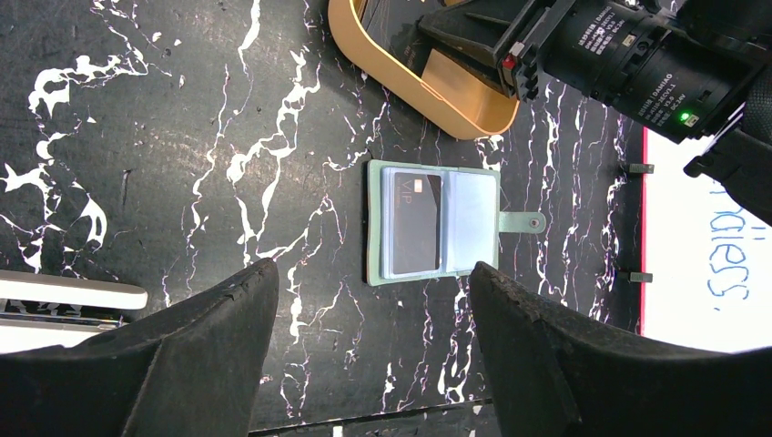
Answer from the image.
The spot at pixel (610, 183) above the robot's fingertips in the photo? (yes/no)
Yes

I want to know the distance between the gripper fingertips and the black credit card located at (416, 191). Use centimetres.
20.1

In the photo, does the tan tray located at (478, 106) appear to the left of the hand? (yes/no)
No

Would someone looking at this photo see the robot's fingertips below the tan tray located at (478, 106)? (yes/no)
Yes

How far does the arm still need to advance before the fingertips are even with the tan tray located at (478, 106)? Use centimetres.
25.4

